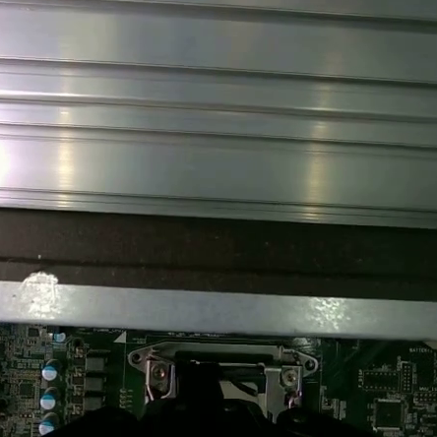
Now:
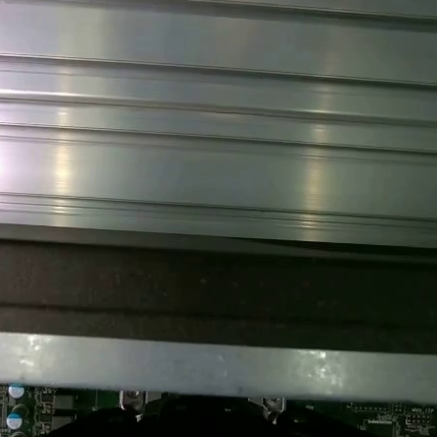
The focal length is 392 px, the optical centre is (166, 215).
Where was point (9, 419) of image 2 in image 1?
[43, 400]
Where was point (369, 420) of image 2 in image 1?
[379, 399]
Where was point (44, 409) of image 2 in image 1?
[75, 392]
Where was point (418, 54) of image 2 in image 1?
[421, 55]
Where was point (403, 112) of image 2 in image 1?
[407, 110]
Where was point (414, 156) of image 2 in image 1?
[419, 151]
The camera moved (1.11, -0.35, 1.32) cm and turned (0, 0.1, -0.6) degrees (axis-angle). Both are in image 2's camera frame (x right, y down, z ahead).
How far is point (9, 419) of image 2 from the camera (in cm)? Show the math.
Same point in image 1: (43, 400)
Lens distortion: small
Without the rotation = (43, 400) rotated by (0, -0.1, 0.6) degrees = (40, 399)
Disparity in x = 40 - 9 = 31 px
Pixels from centre = 40 - 166 = -126 px
Depth = (focal length × move right - pixels from centre × move ahead) / disparity = (392 × 1.11 - (-126) × 1.32) / 31 = (435.12 - (-166.32)) / 31 = 601.44 / 31 = 19.4 cm
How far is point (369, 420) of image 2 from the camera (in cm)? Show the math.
Same point in image 1: (379, 399)
Lens distortion: small
Without the rotation = (379, 399) rotated by (0, -0.1, 0.6) degrees = (376, 401)
Disparity in y = 401 - 420 = -19 px
Pixels from centre = 401 - 215 = 186 px
Depth = (focal length × move down - pixels from centre × move ahead) / disparity = (392 × (-0.35) - 186 × 1.32) / (-19) = (-137.2 - 245.52) / (-19) = -382.72 / (-19) = 20.1 cm
